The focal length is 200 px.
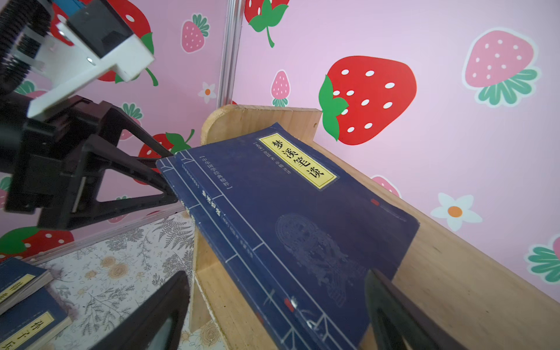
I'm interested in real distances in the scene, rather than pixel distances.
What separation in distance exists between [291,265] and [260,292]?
0.074 ft

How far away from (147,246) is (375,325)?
656mm

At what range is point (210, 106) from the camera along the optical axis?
2.149 feet

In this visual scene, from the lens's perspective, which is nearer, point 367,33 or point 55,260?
point 367,33

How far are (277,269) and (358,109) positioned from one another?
0.380 m

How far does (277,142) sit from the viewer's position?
0.719 feet

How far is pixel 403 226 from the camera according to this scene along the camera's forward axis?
161mm

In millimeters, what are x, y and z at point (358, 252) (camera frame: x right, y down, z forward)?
(55, 52, 134)

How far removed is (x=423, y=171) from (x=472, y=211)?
8.8cm

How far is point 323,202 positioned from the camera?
164mm

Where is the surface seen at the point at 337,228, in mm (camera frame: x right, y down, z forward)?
(45, 40, 146)

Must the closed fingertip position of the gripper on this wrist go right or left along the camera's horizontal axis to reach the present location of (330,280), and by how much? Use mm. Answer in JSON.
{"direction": "right", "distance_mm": 32}

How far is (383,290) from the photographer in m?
0.079

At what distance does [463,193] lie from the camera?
0.321m

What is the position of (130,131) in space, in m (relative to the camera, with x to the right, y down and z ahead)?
(-0.162, -0.041, 0.217)

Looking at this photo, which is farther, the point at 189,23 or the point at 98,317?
the point at 189,23

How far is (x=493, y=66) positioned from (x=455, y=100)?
0.171ft

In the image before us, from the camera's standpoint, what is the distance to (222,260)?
0.119 metres

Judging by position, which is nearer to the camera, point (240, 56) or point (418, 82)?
point (418, 82)

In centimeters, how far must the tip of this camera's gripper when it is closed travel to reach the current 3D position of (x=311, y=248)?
4.2

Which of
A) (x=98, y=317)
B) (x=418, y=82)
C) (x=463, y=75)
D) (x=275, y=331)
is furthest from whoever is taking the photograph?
(x=98, y=317)

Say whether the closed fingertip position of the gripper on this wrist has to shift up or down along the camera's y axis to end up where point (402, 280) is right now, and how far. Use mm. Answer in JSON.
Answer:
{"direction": "down", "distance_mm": 30}

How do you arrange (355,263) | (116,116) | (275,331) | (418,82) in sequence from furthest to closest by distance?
(418,82) → (116,116) → (355,263) → (275,331)

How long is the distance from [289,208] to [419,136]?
32.2cm

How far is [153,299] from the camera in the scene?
2.92 inches

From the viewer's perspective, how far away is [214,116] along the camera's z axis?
0.212 m

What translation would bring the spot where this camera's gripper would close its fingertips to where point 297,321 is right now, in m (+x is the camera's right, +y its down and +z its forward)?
(0.011, 0.022, 0.007)
